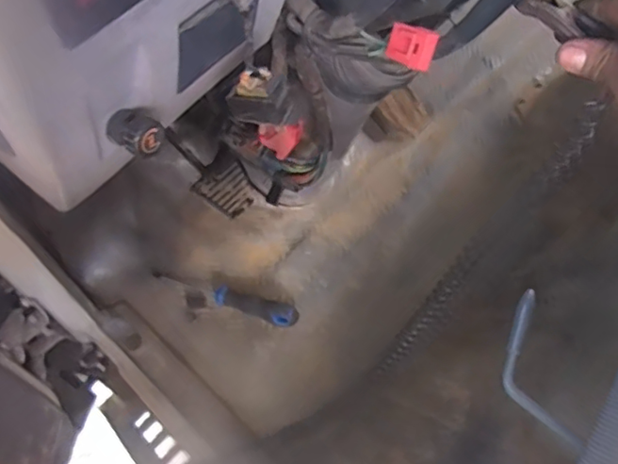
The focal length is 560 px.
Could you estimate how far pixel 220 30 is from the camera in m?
0.387

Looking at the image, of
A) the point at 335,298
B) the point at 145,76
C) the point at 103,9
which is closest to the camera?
the point at 103,9

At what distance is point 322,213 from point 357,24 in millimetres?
444

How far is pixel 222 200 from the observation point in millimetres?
687

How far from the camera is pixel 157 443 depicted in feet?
3.221

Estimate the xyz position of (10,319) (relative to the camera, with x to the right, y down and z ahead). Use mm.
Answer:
(-367, 107, 707)

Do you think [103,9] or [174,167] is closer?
[103,9]

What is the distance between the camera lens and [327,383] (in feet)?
2.357

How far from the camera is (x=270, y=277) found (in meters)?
0.783

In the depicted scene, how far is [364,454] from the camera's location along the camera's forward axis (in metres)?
0.584

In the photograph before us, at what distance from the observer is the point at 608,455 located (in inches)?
11.79

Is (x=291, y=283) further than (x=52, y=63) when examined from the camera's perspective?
Yes

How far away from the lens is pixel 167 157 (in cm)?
81.6

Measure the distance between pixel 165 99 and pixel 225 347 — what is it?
0.425m

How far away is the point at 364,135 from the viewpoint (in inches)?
35.16

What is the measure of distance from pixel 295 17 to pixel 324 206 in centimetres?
38.7

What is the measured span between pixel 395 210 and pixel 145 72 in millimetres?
533

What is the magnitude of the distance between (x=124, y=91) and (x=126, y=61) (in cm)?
3.6

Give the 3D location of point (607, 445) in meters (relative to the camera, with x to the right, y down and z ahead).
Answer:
(0.166, 0.119, 0.306)

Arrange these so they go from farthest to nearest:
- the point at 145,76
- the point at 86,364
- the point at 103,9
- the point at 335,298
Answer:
the point at 86,364, the point at 335,298, the point at 145,76, the point at 103,9

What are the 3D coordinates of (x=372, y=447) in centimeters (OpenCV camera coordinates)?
(6.6, 22.4, 58.2)

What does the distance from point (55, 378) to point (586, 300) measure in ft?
2.357

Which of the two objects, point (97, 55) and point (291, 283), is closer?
point (97, 55)
